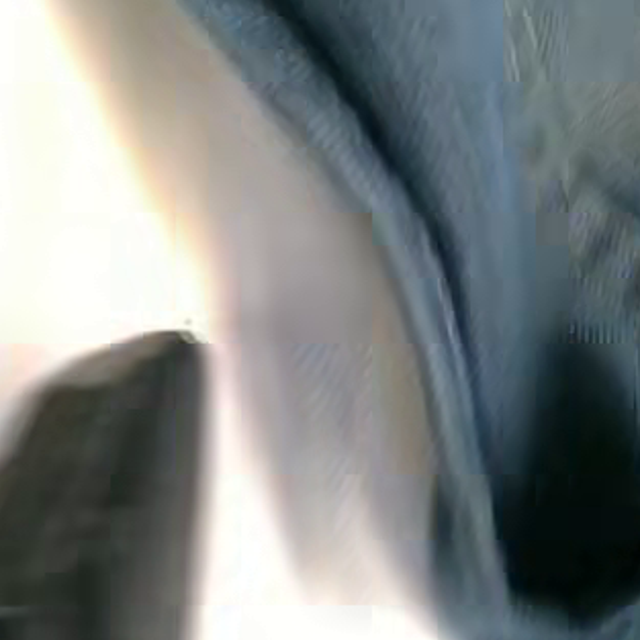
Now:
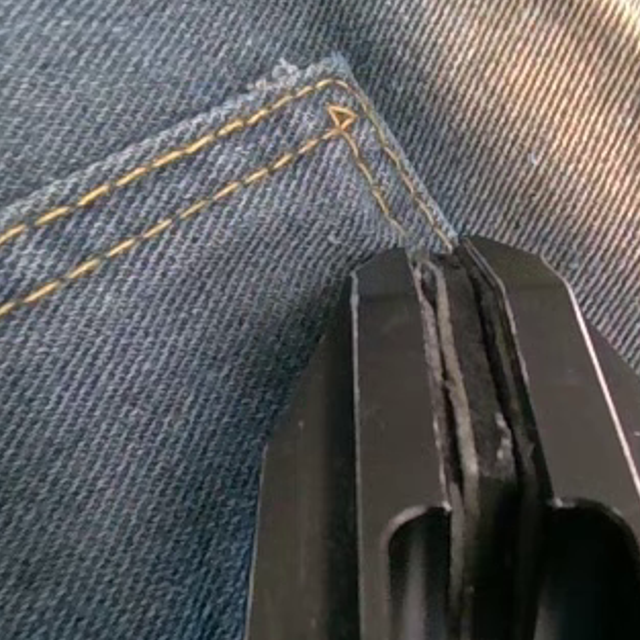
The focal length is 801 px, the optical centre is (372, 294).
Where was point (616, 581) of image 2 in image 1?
on the gripper
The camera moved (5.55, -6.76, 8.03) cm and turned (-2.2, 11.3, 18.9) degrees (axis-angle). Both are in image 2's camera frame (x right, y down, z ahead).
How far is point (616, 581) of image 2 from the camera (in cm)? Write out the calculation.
In image 1: it moves with the camera, so can't triangulate
Depth ≈ 5.9 cm
